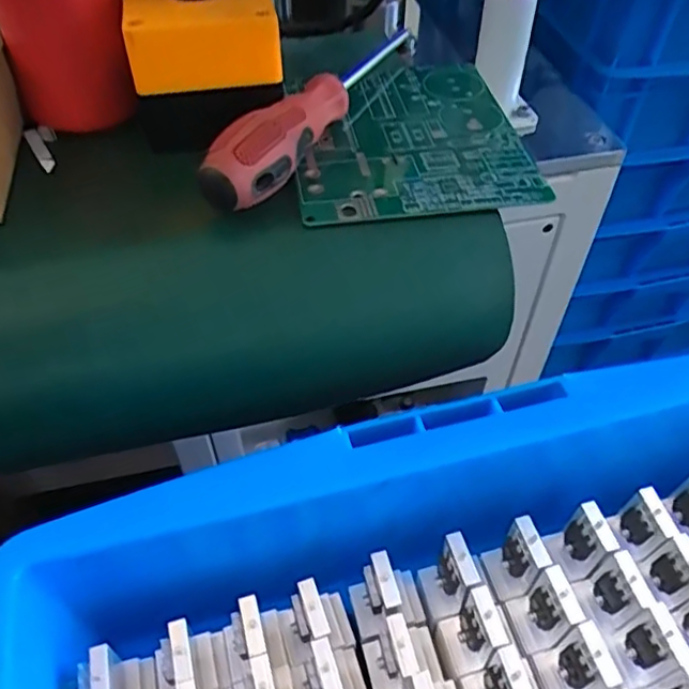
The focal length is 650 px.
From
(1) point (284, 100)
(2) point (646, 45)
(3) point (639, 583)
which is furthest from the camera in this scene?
(2) point (646, 45)

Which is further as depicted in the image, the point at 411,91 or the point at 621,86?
the point at 621,86

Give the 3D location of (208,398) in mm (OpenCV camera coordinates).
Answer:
(-69, 27, 327)

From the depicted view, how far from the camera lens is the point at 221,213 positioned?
11.84 inches

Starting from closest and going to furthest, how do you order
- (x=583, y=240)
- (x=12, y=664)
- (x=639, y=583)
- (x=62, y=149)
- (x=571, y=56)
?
(x=12, y=664) < (x=639, y=583) < (x=62, y=149) < (x=583, y=240) < (x=571, y=56)

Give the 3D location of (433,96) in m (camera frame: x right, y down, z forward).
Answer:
(0.052, -0.145, 0.380)

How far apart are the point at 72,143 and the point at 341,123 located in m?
0.149

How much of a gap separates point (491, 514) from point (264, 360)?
142 mm

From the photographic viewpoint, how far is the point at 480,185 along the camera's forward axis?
0.319m

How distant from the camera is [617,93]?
0.704m

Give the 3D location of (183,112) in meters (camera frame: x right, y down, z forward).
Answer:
(-0.081, -0.116, 0.326)

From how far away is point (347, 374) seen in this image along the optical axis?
33.5 cm

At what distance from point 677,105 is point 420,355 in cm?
58.8

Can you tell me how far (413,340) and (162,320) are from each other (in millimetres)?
125

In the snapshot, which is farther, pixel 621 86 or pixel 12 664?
pixel 621 86

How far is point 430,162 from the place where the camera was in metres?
0.333

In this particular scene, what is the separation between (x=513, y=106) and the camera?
54.6 cm

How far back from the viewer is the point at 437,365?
13.61 inches

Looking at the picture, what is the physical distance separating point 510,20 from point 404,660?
0.449 m

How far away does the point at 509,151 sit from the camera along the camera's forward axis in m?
0.341

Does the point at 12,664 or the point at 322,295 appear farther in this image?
the point at 322,295

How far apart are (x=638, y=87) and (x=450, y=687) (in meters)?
0.655

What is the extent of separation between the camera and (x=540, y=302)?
64.8 centimetres
